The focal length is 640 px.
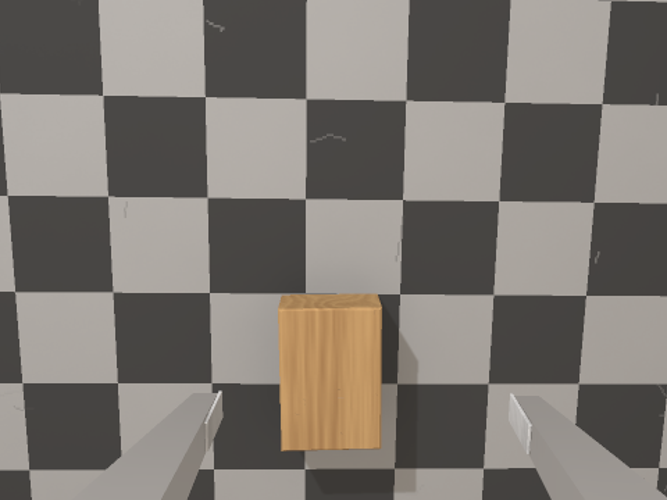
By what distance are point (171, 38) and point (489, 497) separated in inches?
7.12

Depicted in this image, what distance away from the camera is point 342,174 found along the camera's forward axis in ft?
0.649

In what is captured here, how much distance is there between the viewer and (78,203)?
0.198m

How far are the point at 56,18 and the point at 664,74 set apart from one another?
0.182 meters

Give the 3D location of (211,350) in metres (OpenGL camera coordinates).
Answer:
(-0.039, -0.032, -0.207)

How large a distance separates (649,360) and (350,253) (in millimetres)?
106

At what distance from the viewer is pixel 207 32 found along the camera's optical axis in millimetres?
190

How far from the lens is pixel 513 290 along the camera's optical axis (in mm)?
205

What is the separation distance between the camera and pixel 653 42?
0.630 ft

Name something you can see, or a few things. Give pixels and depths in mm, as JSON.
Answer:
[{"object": "block", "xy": [330, 371], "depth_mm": 190}]

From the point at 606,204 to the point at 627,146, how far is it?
0.019 metres

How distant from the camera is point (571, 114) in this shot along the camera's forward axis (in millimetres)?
196

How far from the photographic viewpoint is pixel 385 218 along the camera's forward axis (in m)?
0.201

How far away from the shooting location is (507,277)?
0.204m

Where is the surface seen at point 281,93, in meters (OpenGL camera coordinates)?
(-0.016, 0.047, -0.193)
